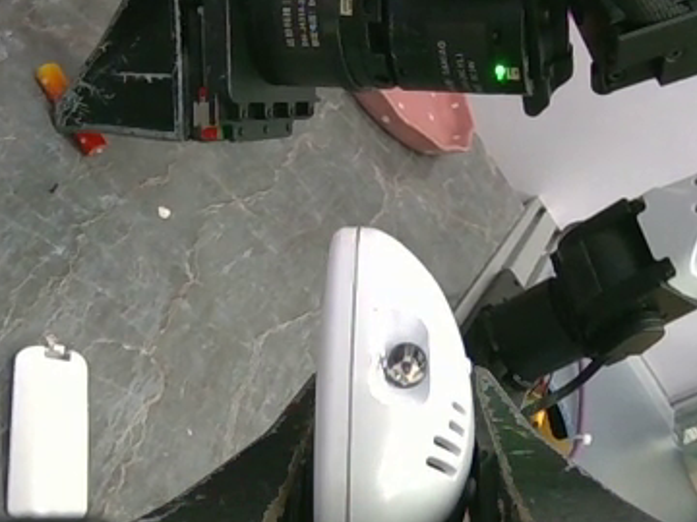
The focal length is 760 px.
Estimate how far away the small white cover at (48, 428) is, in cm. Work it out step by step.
Physical size ≈ 2.6 cm
Edge pixels: (8, 428), (88, 428)
Size in pixels = 88 - 8 = 80 px
Depth = focal length · physical size / size in pixels = 760 · 2.6 / 80 = 24.7 cm
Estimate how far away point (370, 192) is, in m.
0.534
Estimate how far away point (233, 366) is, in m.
0.351
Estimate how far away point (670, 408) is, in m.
0.856
